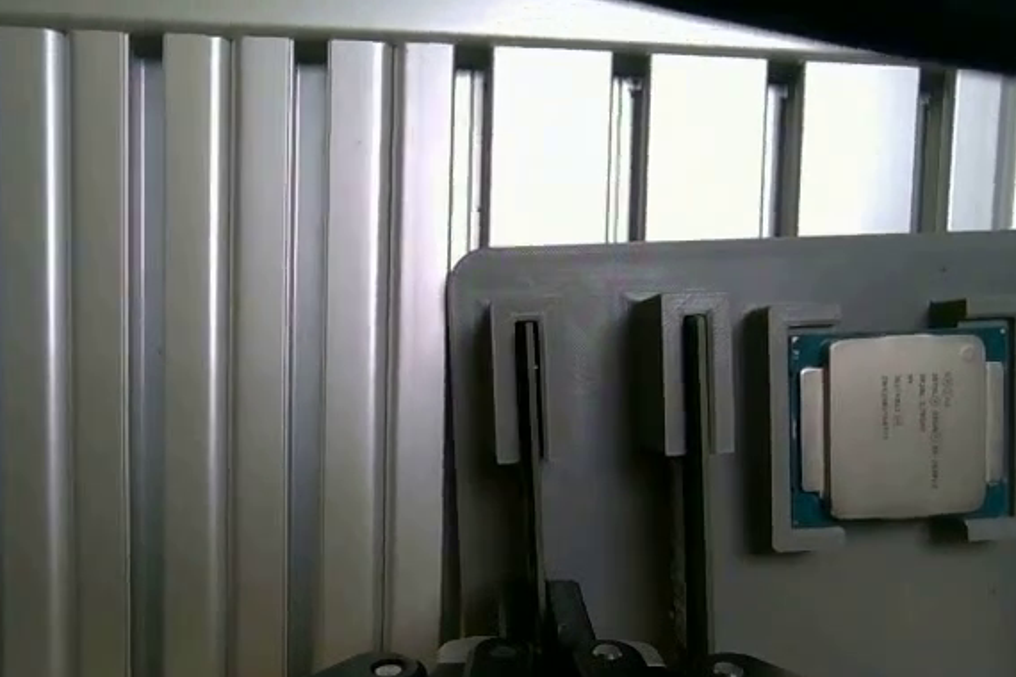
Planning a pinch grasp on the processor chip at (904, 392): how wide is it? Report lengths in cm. 3.7 centimeters.
